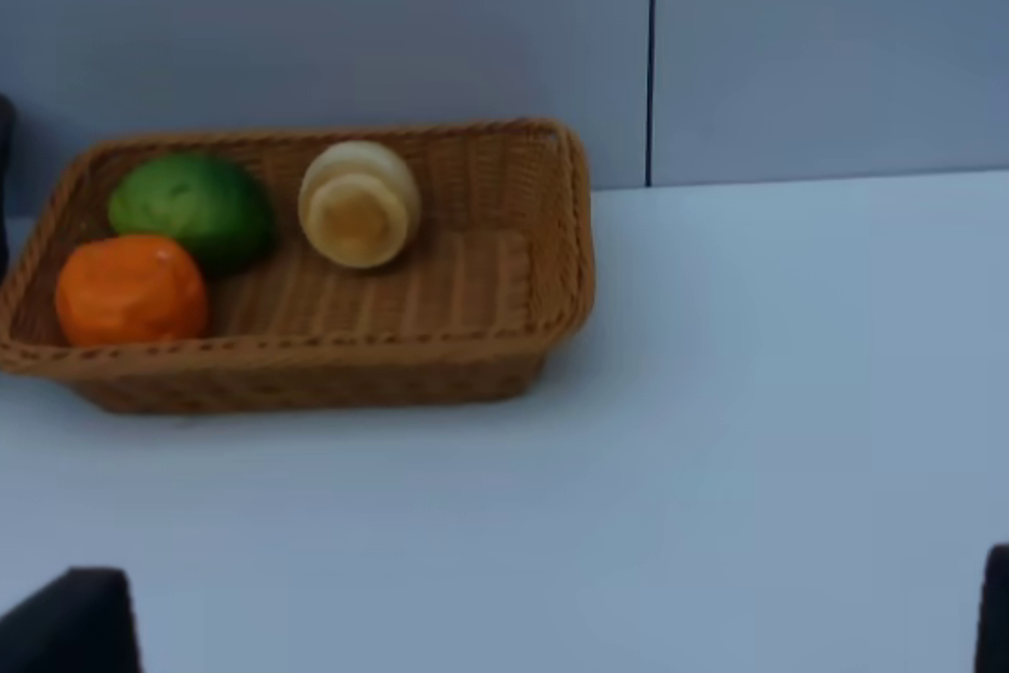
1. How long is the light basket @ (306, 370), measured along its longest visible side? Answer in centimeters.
About 30.2 cm.
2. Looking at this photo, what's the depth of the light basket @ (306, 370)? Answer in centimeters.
About 51.7 cm.
